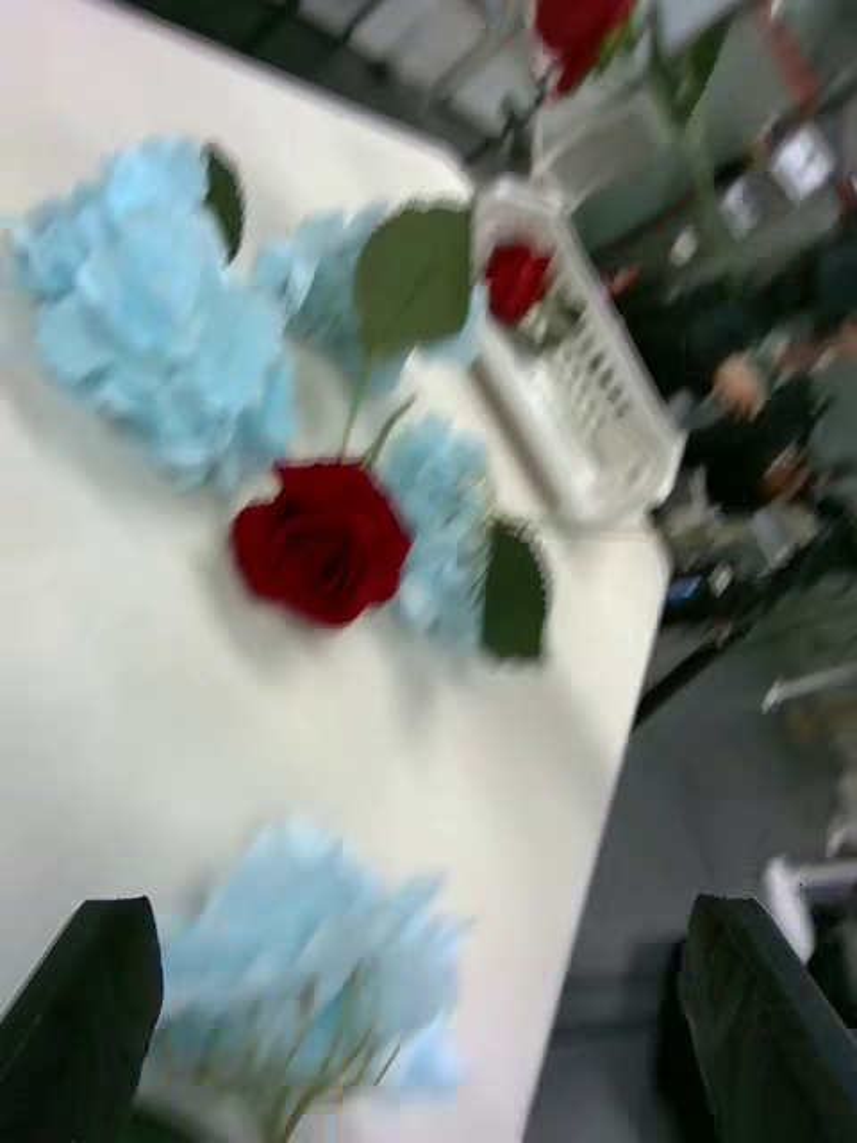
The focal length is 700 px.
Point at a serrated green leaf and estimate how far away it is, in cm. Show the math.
Pixel: (415, 275)
Endpoints: (412, 208), (412, 347)
Size in pixels = 347 − 208 = 139 px
True size ≈ 8.9 cm
Distance = focal length × true size / size in pixels = 700 × 8.9 / 139 = 44.8 cm
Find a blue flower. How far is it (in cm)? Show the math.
Pixel: (134, 299)
Endpoints: (55, 380), (247, 287)
Size in pixels = √((247 − 55)² + (380 − 287)²) = 213 px
True size ≈ 9.9 cm
Distance = focal length × true size / size in pixels = 700 × 9.9 / 213 = 32.5 cm
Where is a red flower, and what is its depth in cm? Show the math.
Pixel: (325, 542)
Endpoints: (276, 472), (360, 614)
Size in pixels = √((360 − 276)² + (614 − 472)²) = 165 px
True size ≈ 8.6 cm
Distance = focal length × true size / size in pixels = 700 × 8.6 / 165 = 36.5 cm
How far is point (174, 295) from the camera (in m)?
0.308
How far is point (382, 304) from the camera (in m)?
0.463
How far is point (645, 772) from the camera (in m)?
2.505
